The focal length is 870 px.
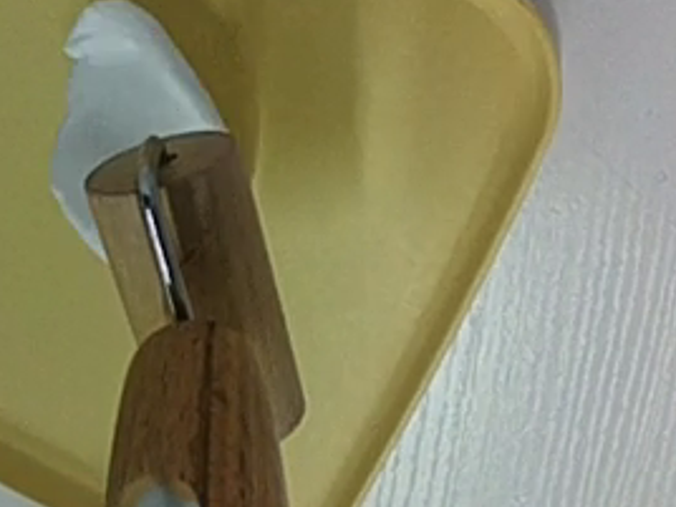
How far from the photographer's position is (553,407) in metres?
0.261

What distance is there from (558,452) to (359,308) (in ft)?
0.260

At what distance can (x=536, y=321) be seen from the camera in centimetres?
25.3

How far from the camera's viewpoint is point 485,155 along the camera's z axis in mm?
239

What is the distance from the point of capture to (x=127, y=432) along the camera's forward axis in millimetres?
115

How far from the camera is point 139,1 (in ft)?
0.783

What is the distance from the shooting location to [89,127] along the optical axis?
0.747 feet

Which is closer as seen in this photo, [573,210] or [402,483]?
[573,210]

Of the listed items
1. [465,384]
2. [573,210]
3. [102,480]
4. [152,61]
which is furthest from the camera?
[102,480]

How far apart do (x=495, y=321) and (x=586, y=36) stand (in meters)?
0.086

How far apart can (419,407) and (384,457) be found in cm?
1.9

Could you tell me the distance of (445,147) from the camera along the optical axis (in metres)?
0.240

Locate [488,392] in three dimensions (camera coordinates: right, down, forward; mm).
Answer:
(46, 42, 262)

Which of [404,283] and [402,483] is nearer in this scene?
[404,283]

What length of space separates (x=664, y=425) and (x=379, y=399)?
0.091m

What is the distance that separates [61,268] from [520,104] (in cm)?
15.1

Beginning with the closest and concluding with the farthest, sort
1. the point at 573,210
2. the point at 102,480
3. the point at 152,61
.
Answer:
the point at 152,61 < the point at 573,210 < the point at 102,480

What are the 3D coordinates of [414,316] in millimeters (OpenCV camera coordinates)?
(23, 18, 256)

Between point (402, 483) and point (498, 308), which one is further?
point (402, 483)

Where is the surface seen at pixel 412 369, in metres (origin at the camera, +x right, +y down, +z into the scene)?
(0.023, 0.035, 0.261)

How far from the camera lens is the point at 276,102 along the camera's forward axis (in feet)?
0.796

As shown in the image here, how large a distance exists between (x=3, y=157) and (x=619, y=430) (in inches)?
8.36

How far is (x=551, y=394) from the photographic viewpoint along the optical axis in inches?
10.22
